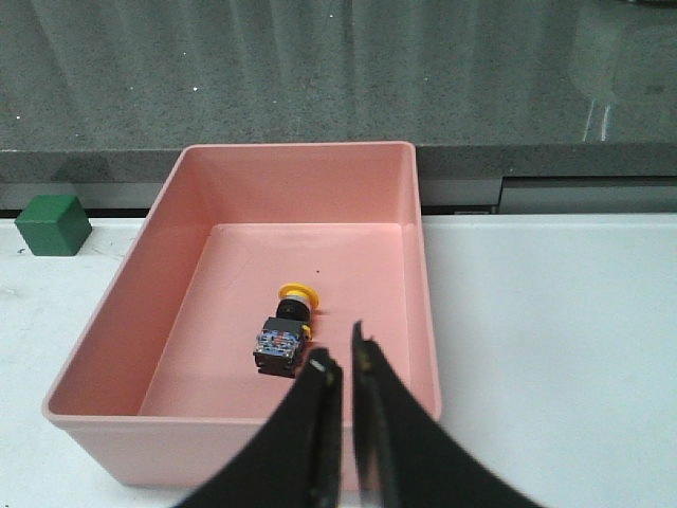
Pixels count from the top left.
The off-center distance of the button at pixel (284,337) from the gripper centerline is 4.8 cm to the left.
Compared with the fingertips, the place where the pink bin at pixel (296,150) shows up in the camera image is higher.
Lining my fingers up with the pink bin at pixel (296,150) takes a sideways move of 4.6 cm to the left.
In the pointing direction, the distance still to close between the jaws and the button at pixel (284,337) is 27.9 cm.
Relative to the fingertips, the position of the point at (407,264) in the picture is higher.
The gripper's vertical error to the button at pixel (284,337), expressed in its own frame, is 15.5 cm down.
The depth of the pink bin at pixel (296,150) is 53.9 cm.
